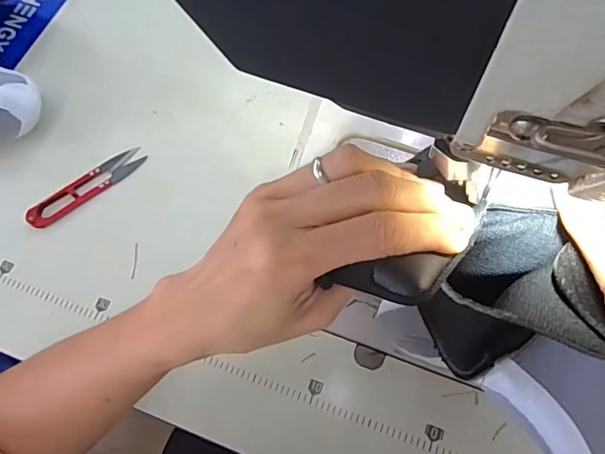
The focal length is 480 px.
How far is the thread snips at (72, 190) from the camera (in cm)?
45.9
